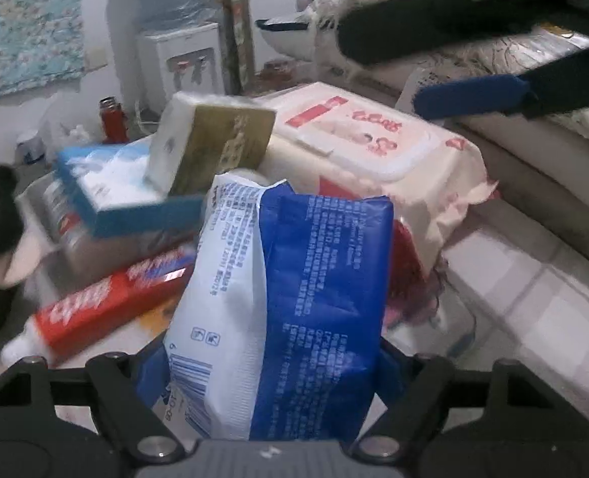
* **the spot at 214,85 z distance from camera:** 142.0 cm
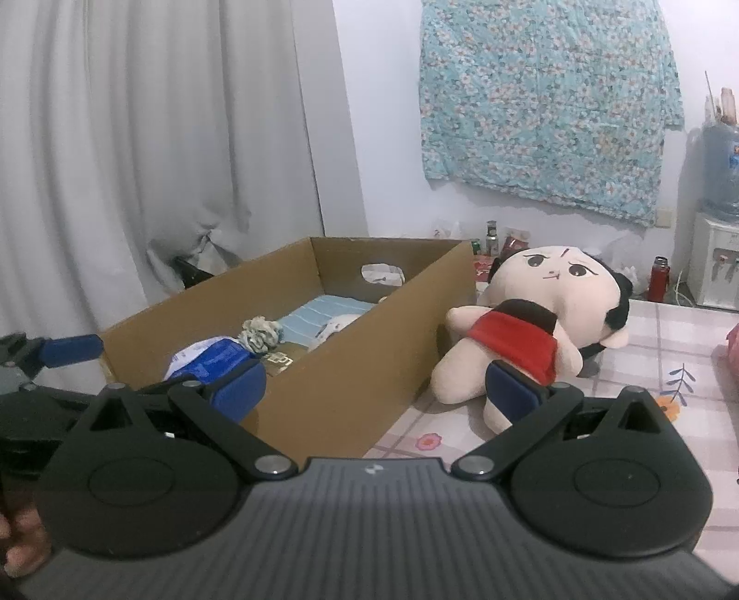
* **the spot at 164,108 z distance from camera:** 108.4 cm
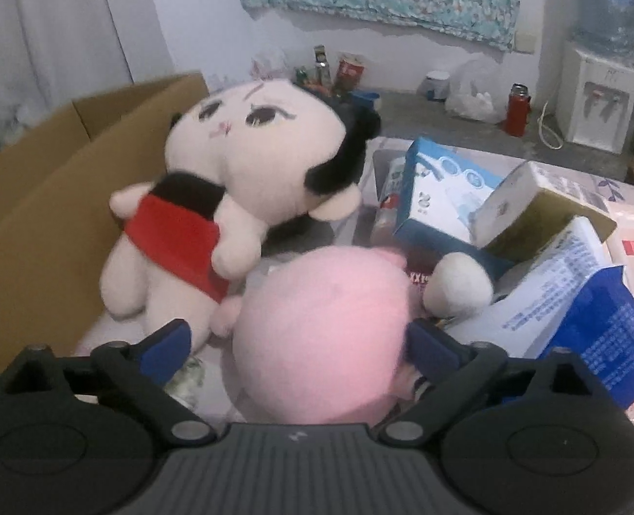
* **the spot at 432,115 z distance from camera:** 141.4 cm
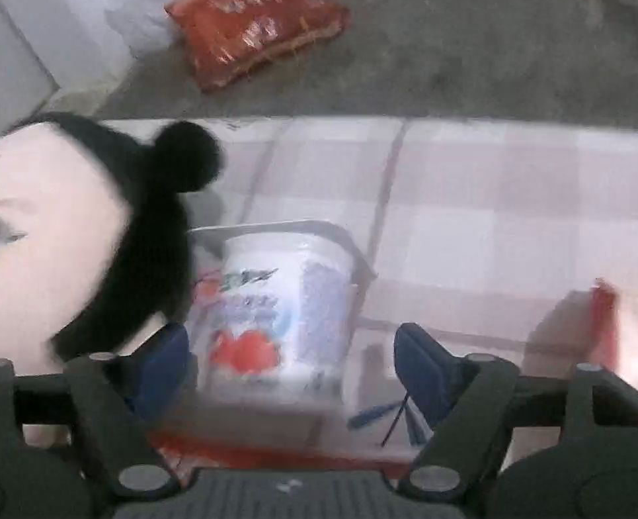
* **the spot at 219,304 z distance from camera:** 17.8 cm
